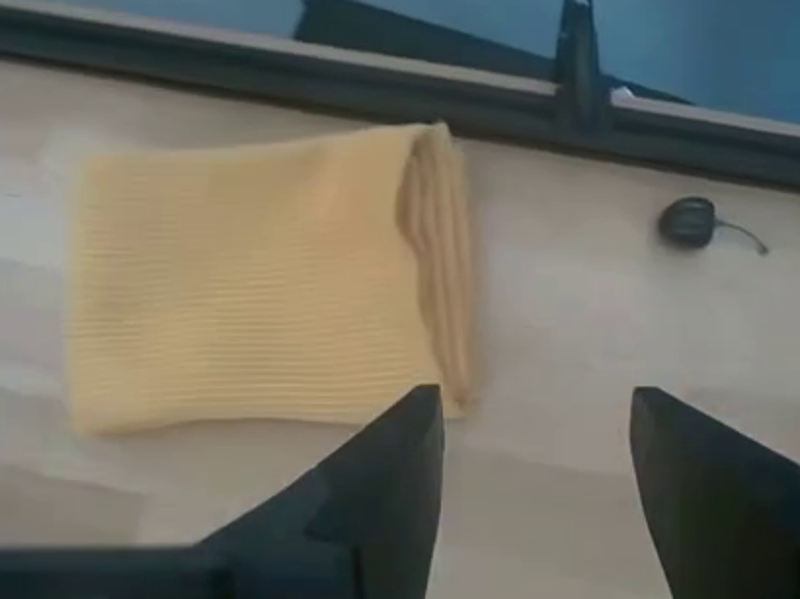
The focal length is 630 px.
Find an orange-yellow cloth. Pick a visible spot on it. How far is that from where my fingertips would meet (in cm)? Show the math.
Where the fingertips would meet: pixel (555, 422), depth ~ 10.9 cm
Orange-yellow cloth: pixel (258, 279), depth ~ 26.9 cm
Ahead = object depth - fingertip depth = 26.9 - 10.9 = 16.0 cm
Right of the fingertips ~ -11.2 cm
Down from the fingertips ~ -3.4 cm
Total distance = sqrt(ahead**2 + right**2 + down**2) = sqrt(16.0**2 + (-11.2)**2 + (-3.4)**2) = 19.8 cm
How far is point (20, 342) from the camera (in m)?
0.300
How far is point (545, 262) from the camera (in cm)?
30.7
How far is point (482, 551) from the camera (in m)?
0.282
